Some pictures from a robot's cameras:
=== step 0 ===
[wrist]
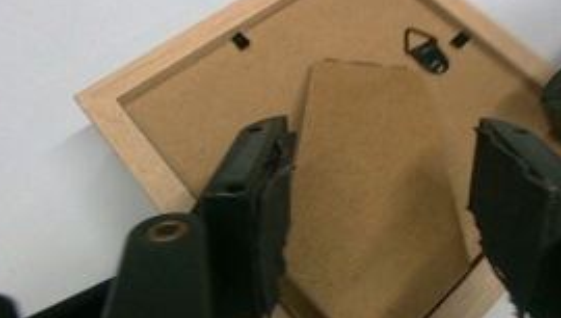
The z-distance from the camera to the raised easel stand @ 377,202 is 0.11 m.
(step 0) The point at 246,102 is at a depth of 0.14 m.
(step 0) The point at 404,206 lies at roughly 0.11 m from the camera.
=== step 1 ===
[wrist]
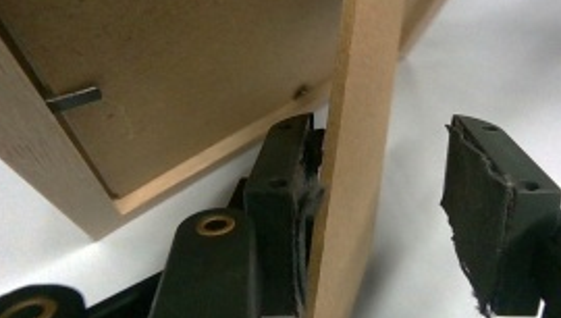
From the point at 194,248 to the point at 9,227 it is 0.12 m.
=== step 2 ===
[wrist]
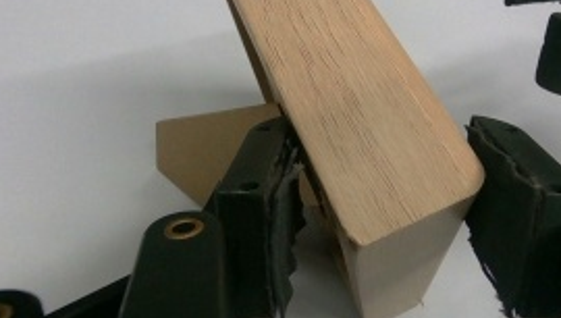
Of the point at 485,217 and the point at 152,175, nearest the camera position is the point at 485,217.
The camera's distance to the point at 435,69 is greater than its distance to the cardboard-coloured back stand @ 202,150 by 0.09 m.
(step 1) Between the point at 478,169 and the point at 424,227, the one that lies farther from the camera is the point at 424,227.
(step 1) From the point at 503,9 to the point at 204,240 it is 0.23 m.
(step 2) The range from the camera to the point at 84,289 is 0.17 m.
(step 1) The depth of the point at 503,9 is 0.24 m.
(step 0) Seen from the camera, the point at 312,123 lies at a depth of 0.13 m.
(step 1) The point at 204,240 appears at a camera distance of 0.07 m.
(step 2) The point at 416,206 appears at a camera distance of 0.07 m.
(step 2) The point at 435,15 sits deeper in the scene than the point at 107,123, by 0.10 m.
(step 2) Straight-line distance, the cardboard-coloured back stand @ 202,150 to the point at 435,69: 0.17 m.
